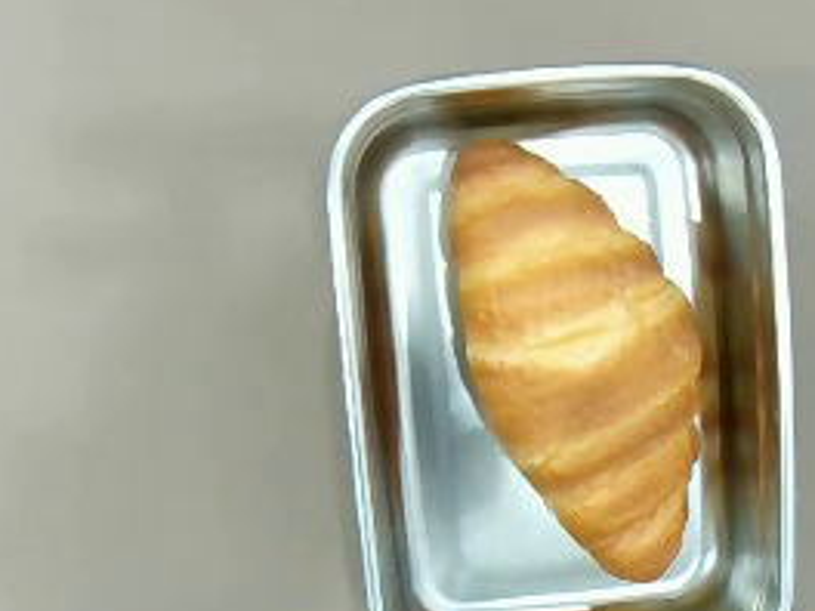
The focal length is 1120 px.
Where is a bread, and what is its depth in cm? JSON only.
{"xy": [585, 353], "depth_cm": 31.4}
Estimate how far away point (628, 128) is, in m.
0.342
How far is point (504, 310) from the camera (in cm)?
32.0
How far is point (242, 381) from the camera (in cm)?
37.0
